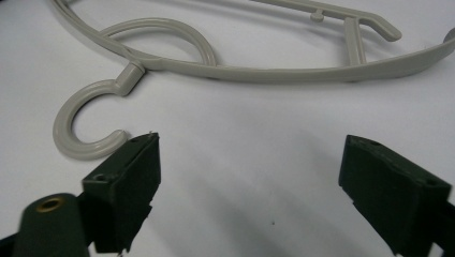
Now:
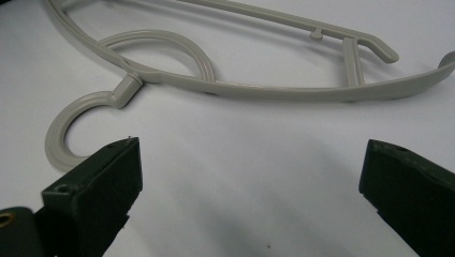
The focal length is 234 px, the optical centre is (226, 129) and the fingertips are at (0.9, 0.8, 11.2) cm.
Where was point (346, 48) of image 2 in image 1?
[347, 28]
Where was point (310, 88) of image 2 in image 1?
[311, 69]
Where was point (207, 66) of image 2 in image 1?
[208, 52]
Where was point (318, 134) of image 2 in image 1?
[319, 115]
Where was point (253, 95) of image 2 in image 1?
[255, 79]
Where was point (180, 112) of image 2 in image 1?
[183, 98]
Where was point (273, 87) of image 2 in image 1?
[274, 69]
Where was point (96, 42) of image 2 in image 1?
[97, 32]
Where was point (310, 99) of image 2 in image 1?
[312, 80]
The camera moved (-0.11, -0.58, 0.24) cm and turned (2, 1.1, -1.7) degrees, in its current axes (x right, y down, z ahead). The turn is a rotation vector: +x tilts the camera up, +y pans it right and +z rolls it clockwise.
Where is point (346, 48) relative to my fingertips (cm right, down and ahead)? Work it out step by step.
In image 1: (347, 28)
Lens distortion: small
Corrected for the turn = (347, 28) rotated by (-2, -1.1, 1.7) degrees = (342, 42)
Parallax in y = 42 − 48 = -6 px, too small to triangulate
Depth ≈ 17.2 cm
Right of the camera = (x − centre x) × depth ÷ focal length = (346 − 226) × 17.2 ÷ 234 = 8.8 cm
Down from the camera = (y − centre y) × depth ÷ focal length = (48 − 129) × 17.2 ÷ 234 = -6.0 cm
Offset = (right, down, depth) − fingertips = (8.8, -6.0, 17.2) − (0.9, 0.8, 11.2) = (7.9, -6.8, 6.0) cm
Would closing now pinch that exact spot? no
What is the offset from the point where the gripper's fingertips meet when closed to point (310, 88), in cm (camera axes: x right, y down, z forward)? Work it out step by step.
In image 1: (311, 69)
Lens distortion: small
Corrected for the turn = (311, 69) rotated by (-2, -1.1, 1.7) degrees = (307, 80)
Parallax in y = 80 − 88 = -8 px, too small to triangulate
Depth ≈ 15.8 cm
Right of the camera = (x − centre x) × depth ÷ focal length = (310 − 226) × 15.8 ÷ 234 = 5.7 cm
Down from the camera = (y − centre y) × depth ÷ focal length = (88 − 129) × 15.8 ÷ 234 = -2.8 cm
Offset = (right, down, depth) − fingertips = (5.7, -2.8, 15.8) − (0.9, 0.8, 11.2) = (4.8, -3.6, 4.6) cm
Would closing now pinch that exact spot? no
